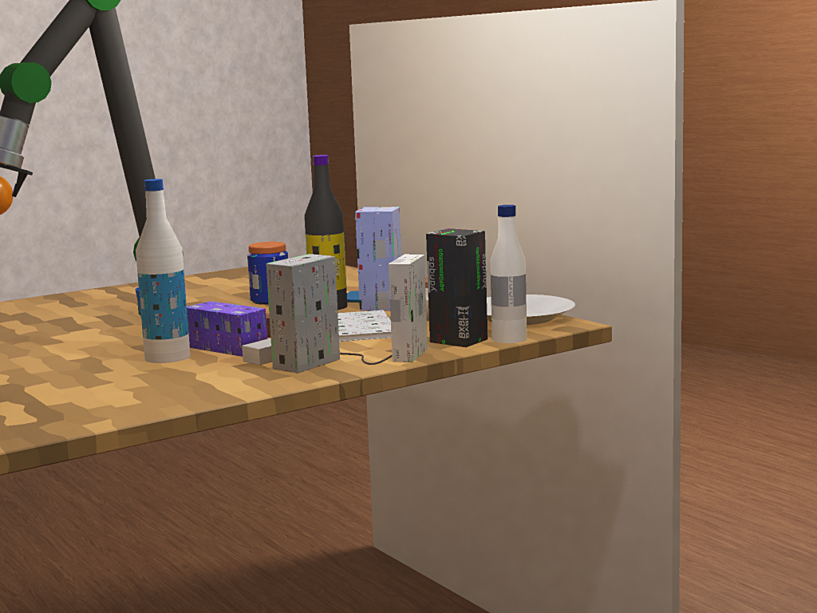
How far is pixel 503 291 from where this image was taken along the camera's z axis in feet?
6.74

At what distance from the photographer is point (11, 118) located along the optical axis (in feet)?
7.16

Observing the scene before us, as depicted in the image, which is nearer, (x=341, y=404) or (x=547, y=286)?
(x=547, y=286)

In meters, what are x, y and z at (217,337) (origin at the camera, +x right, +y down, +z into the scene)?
(-0.326, 0.052, 2.075)

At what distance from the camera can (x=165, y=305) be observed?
2.00m

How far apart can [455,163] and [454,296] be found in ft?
2.47

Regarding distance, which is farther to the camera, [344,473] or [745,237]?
[745,237]

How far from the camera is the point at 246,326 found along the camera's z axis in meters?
2.05

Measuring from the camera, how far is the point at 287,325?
1.92 meters

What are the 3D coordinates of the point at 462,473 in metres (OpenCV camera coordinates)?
(0.128, 0.397, 2.890)

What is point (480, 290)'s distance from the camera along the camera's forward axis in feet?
6.78

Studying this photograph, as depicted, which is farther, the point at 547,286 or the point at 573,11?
the point at 547,286

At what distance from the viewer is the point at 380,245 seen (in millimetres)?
2344

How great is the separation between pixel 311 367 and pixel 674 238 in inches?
28.64

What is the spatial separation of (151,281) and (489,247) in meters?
0.91

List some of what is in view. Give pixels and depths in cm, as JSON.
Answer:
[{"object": "bottle", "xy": [161, 283], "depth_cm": 199.7}]

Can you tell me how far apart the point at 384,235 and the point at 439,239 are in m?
0.31

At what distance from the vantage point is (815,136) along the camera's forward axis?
15.839 feet
